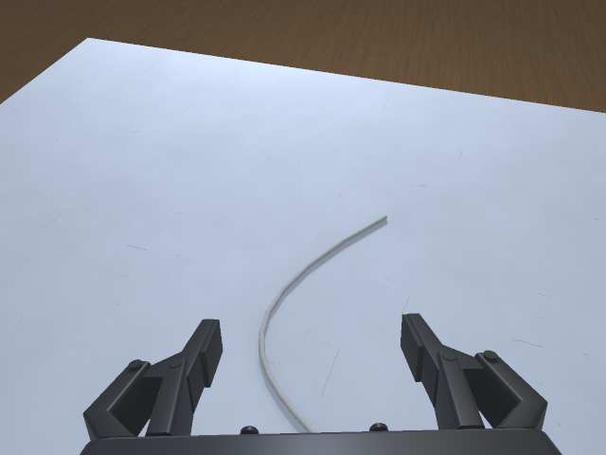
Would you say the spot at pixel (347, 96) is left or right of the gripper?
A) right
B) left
A
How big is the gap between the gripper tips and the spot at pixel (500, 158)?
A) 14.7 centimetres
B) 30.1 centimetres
B
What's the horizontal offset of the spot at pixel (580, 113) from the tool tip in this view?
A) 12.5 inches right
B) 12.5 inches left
A
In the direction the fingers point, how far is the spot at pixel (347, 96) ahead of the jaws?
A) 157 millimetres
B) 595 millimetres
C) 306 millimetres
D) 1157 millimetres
C
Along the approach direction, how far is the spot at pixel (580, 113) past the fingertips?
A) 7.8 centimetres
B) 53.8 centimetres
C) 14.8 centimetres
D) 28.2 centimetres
D
